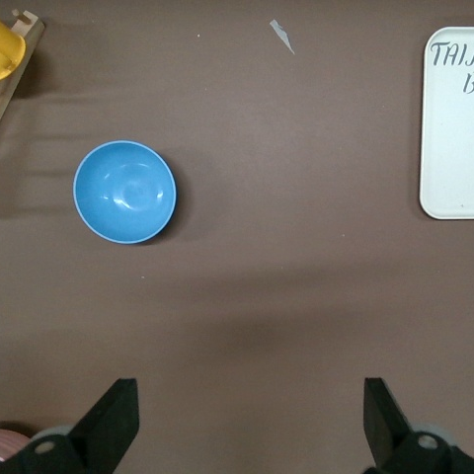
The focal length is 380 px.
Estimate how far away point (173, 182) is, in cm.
50.3
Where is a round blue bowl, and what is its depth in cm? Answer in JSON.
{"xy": [125, 192], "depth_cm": 53.6}
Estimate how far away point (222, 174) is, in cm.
54.4
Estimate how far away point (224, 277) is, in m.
0.56
